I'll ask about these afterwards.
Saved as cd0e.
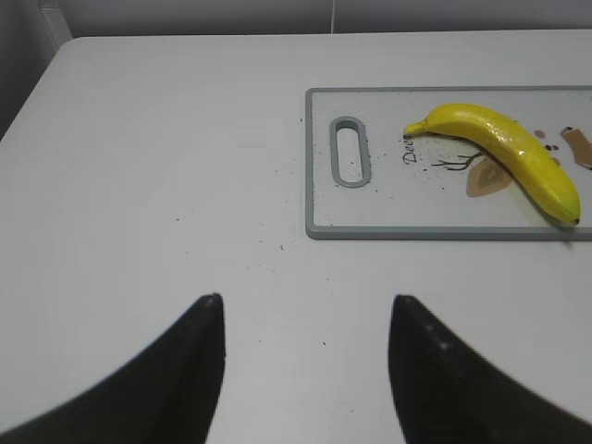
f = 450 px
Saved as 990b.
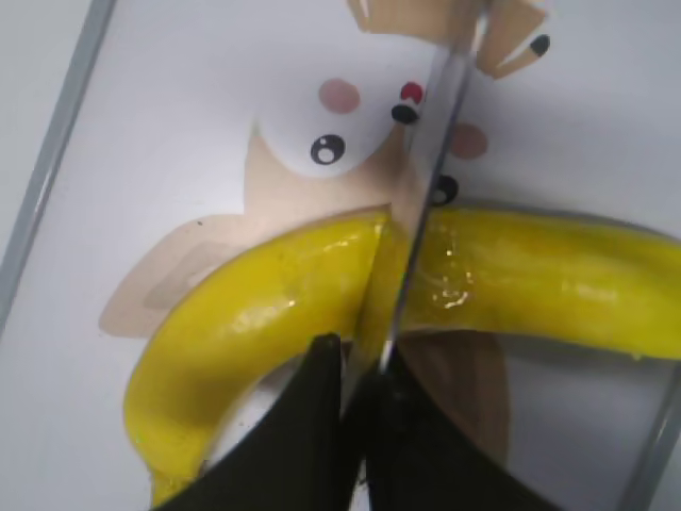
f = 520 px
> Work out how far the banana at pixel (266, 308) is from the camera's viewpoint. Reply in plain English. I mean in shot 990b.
Looks like 12.4 centimeters.
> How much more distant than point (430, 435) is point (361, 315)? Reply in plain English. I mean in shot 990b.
Just about 4.5 centimeters.
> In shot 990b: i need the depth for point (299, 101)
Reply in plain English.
15.3 centimeters or so.
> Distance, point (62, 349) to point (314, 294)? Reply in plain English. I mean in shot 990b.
The distance is about 9.1 centimeters.
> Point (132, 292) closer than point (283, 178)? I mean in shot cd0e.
Yep
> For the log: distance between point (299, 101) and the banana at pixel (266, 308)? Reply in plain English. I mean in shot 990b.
Estimated: 6.4 centimeters.
